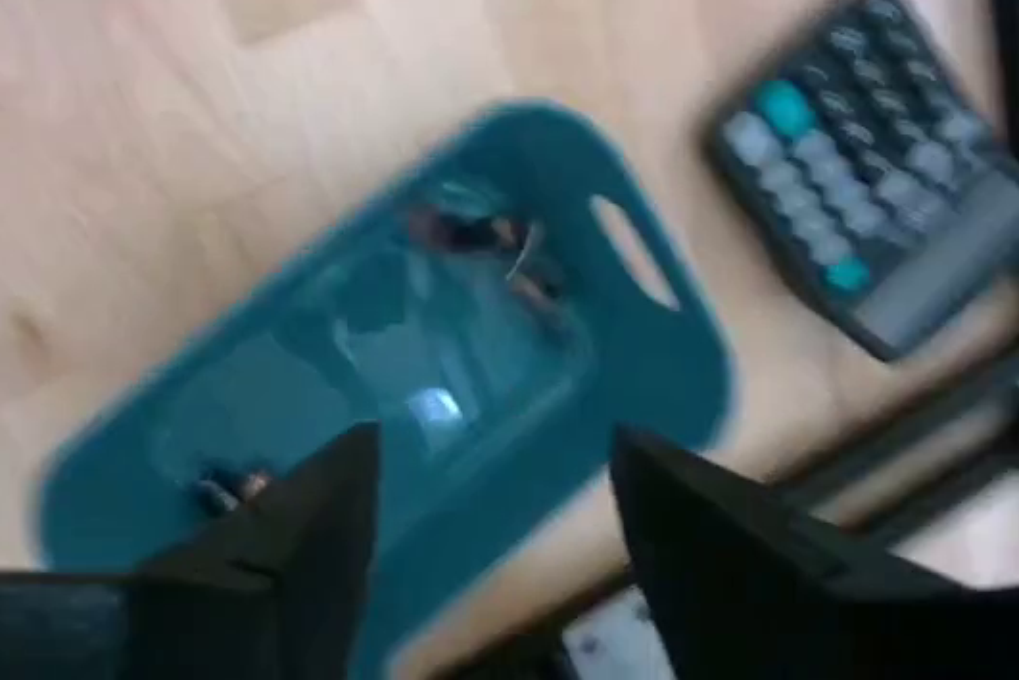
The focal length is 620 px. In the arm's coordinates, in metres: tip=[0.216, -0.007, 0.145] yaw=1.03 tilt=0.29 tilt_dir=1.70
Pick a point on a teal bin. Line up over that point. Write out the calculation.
Teal bin: pixel (386, 333)
Spot straight below the gripper: (383, 317)
Offset right in the picture ~ 0.001 m
Offset up in the picture ~ -0.007 m
Picture right, in the arm's axes = (cos(yaw), sin(yaw)) = (cos(1.03), sin(1.03)) = (0.515, 0.857)
Picture up, in the arm's axes = (-sin(yaw), cos(yaw)) = (-0.857, 0.515)
Move = offset right * picture right + offset up * picture up = 0.001 * (0.515, 0.857) + (-0.007) * (-0.857, 0.515) = (0.007, -0.003) m
New position = tip + move = (0.216, -0.007) + (0.007, -0.003) = (0.223, -0.010) m
Distance to move = sqrt(0.007**2 + (-0.003)**2) = 0.008 m
Already lined up (within 0.02 m)? 0.008 < 0.02, so yes
